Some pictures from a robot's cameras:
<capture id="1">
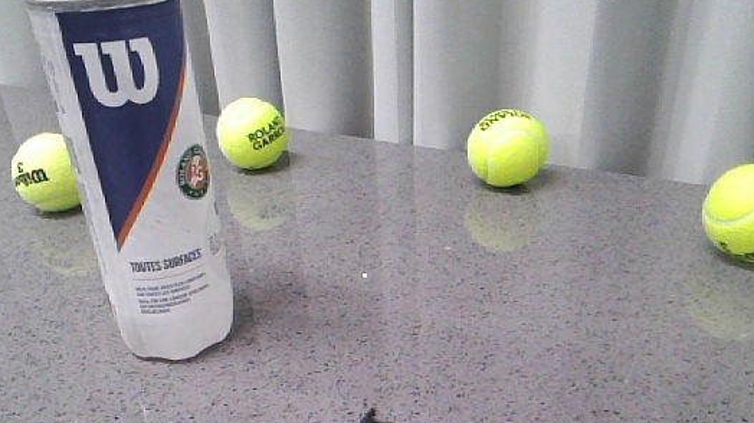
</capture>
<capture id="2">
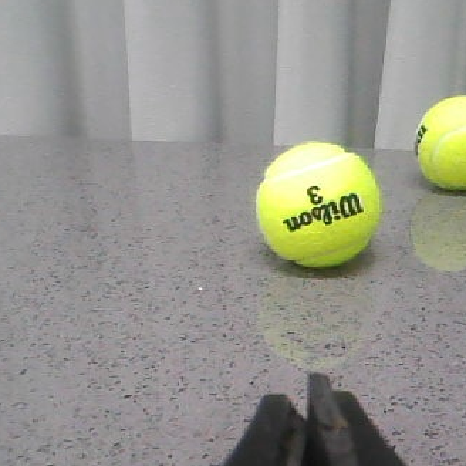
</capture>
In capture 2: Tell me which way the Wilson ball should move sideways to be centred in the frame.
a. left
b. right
a. left

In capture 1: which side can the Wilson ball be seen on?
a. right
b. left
b. left

